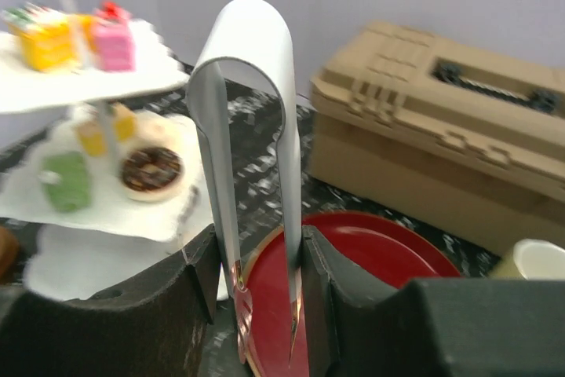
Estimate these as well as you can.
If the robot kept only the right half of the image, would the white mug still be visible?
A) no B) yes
B
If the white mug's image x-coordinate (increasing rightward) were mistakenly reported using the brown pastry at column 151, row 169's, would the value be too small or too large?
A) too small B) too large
A
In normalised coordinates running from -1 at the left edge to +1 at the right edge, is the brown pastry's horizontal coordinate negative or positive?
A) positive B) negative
B
